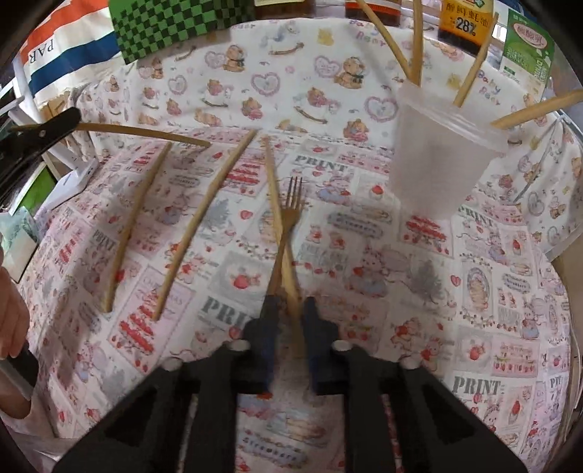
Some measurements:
Q1. Could you check if pixel (196, 259) is closer to the camera than 70 millimeters? Reply YES or NO.
A1. NO.

Q2. Straight-line distance, pixel (126, 355) to pixel (218, 133)? A rough figure will do.
A2. Approximately 272 millimeters.

Q3. Does pixel (172, 109) appear closer to the camera than pixel (258, 347) in this picture? Reply YES or NO.
A3. NO.

Q4. what is distance between pixel (196, 259) and pixel (267, 84)
A rough figure will do.
A4. Approximately 203 millimeters.

Q5. Does pixel (218, 133) appear deeper in the image than pixel (267, 84)? Reply YES or NO.
A5. YES.

Q6. Where along the depth axis is pixel (445, 161), counting from the camera? A rough figure will do.
A6. Approximately 118 millimeters.

Q7. Would pixel (126, 355) be more than 70 millimeters from the camera in this shot? Reply YES or NO.
A7. YES.

Q8. dist pixel (445, 161) to pixel (258, 347)? A rough figure will do.
A8. Approximately 158 millimeters.

